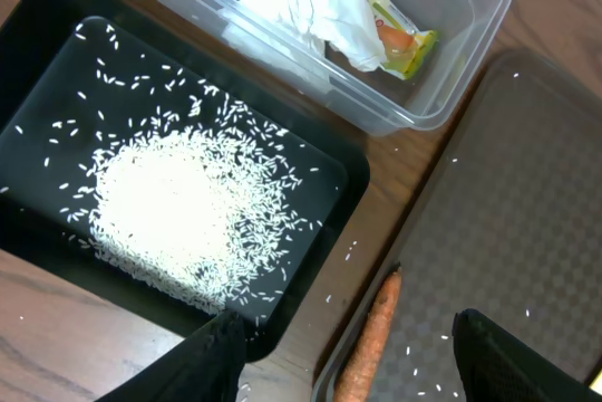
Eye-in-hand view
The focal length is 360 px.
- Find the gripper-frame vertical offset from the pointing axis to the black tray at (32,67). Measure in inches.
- In the gripper's own frame, the vertical correction needed to align with the black tray at (32,67) is 1.7 inches up.
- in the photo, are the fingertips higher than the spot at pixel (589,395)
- Yep.
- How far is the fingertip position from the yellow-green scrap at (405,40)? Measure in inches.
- About 11.7 inches from the yellow-green scrap at (405,40).
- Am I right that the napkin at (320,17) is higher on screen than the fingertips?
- Yep.
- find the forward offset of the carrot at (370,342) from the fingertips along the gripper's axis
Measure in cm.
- 14.9 centimeters or so.
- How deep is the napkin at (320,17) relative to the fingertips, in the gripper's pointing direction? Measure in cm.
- Something like 25.7 centimeters.
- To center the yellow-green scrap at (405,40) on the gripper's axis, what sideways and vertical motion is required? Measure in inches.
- The gripper should go 2.1 inches right and 2.3 inches up.
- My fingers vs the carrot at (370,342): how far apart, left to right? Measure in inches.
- 0.8 inches right, roughly.
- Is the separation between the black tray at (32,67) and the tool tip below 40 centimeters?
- yep
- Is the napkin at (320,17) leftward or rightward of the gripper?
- Left, judging by the image.
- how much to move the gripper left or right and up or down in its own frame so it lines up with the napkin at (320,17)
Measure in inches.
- The in-plane displacement from the gripper axis to the napkin at (320,17) amounts to 0.8 inches left and 3.0 inches up.
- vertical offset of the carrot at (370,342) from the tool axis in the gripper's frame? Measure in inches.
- For the arm to point straight at the carrot at (370,342), its up/down shift in the end effector's frame is 6.6 inches down.
